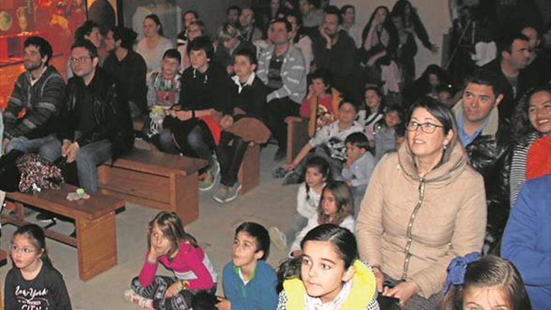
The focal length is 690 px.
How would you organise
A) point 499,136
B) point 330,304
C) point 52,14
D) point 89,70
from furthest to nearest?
point 52,14 > point 89,70 > point 499,136 > point 330,304

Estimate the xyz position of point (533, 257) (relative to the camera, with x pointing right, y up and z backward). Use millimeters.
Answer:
(996, -394, -2678)

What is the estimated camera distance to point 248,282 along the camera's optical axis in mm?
3916

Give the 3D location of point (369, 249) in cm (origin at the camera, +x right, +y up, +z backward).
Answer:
(45, -45, -333)

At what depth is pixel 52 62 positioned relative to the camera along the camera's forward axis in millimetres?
8281

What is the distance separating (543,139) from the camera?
3.36 m

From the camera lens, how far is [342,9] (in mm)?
10047

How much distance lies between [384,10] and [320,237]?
6.80 m

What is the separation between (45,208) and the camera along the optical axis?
16.4 ft

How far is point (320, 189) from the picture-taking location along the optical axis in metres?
5.07

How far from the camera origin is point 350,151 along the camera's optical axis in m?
5.80

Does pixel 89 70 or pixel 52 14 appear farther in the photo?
pixel 52 14

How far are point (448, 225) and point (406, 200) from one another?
22cm

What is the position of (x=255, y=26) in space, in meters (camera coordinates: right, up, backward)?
(-0.28, 1.79, -9.70)

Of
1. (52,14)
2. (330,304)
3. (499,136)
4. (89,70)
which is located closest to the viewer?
(330,304)

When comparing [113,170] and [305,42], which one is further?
[305,42]

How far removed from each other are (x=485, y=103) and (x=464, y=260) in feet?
4.97

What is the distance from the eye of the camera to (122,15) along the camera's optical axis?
29.1 feet

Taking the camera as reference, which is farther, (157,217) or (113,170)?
(113,170)

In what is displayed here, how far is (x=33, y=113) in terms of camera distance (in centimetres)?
580

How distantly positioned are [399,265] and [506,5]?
273 inches

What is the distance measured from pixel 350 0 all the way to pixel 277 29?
364 centimetres

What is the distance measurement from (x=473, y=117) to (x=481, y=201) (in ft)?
3.22
